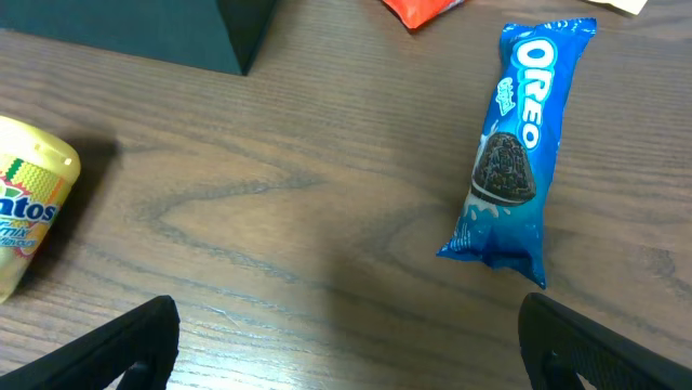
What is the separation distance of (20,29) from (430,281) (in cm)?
34.6

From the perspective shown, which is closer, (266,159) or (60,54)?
(266,159)

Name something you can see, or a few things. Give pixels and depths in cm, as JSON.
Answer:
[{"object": "blue Oreo packet", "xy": [514, 152], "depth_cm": 18.8}]

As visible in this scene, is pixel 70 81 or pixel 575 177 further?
pixel 70 81

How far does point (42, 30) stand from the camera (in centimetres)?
25.6

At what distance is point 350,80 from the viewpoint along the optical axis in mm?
258

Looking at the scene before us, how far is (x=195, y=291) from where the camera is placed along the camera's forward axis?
20.0cm

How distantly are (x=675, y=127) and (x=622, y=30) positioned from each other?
9.1cm

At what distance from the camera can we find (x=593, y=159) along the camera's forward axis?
23.5 cm

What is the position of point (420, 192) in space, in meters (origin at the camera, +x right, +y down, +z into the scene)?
(0.049, -0.001, 0.225)

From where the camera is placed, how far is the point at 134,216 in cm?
21.6

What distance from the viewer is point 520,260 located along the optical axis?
0.177 meters

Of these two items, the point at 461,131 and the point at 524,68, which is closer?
the point at 524,68

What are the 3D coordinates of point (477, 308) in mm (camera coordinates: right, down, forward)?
(76, 65, 198)

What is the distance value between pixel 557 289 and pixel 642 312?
0.048m

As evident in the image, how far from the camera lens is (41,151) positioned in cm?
18.5

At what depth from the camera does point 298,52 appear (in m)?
0.268

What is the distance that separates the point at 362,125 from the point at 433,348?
0.146 m
